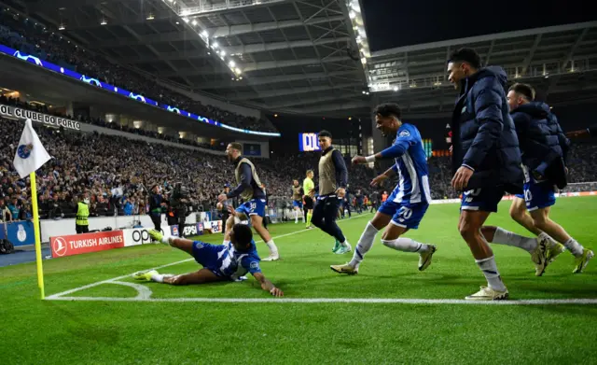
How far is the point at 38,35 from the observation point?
105 feet

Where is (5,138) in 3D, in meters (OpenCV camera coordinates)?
(-15.01, -2.24, 22.06)

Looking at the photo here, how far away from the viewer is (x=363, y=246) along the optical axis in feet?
18.6

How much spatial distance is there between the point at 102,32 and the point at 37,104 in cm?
801

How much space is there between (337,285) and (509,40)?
39.5 m

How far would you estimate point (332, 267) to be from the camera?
593 cm

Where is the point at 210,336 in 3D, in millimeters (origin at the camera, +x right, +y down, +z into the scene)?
(-667, 1164, 3260)

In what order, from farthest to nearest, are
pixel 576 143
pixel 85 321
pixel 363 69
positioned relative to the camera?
pixel 576 143, pixel 363 69, pixel 85 321

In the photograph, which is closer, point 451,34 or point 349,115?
point 451,34

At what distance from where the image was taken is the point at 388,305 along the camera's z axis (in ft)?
12.9

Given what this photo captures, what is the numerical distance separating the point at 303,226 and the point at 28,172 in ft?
53.6

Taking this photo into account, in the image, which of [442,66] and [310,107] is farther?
[310,107]

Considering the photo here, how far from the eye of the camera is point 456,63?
4.00 metres

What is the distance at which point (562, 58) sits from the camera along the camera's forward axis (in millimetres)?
42094

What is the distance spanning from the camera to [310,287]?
5.02 meters

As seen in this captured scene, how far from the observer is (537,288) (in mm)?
4340

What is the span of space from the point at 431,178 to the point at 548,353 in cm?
5632

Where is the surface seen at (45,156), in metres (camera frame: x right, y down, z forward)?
(-3.05, -0.31, 5.19)

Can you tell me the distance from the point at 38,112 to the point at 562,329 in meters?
31.2

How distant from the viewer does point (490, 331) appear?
3012mm

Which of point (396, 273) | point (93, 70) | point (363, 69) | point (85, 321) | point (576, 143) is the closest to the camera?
point (85, 321)

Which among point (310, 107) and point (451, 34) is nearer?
point (451, 34)

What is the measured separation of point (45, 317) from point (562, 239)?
18.4 ft
